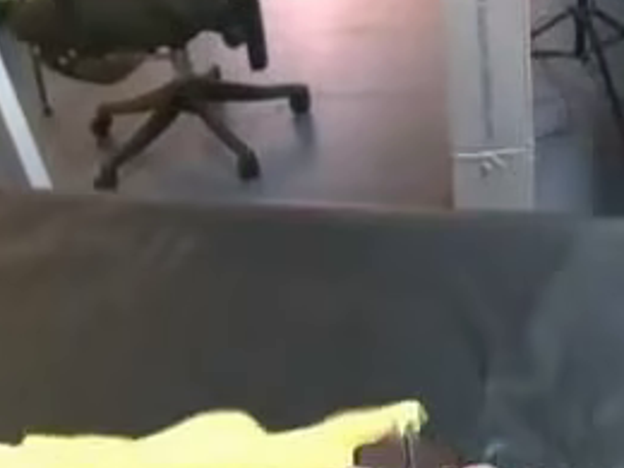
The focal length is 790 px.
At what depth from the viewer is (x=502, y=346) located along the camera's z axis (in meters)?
0.335

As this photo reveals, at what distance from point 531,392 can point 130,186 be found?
188.4cm

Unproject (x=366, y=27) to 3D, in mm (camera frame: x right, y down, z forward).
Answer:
(191, -708, 2741)

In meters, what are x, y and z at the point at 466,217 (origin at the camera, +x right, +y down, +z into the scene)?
(0.083, -0.009, 0.416)

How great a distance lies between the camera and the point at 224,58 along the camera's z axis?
2.549 metres

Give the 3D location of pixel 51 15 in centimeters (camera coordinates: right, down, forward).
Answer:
(-58.4, -49.2, 184.4)

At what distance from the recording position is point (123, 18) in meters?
1.762

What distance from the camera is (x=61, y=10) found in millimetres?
1784

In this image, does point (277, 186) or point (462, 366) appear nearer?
point (462, 366)

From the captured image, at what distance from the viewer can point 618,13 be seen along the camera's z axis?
2.491 metres

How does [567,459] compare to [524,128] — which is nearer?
[567,459]

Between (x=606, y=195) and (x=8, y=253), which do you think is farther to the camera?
(x=606, y=195)

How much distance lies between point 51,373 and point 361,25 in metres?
2.536

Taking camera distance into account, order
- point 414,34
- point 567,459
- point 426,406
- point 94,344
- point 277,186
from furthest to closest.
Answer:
1. point 414,34
2. point 277,186
3. point 94,344
4. point 426,406
5. point 567,459

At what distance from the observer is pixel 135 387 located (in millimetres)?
353

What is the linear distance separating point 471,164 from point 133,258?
2.443 ft

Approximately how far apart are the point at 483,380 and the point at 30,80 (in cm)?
266.4

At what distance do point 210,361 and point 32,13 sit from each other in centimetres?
173.8

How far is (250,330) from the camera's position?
1.217ft

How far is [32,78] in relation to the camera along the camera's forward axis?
273.8 cm

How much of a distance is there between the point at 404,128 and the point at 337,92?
12.22 inches

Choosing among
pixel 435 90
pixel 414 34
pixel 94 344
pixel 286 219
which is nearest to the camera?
pixel 94 344

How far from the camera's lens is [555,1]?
8.821 ft
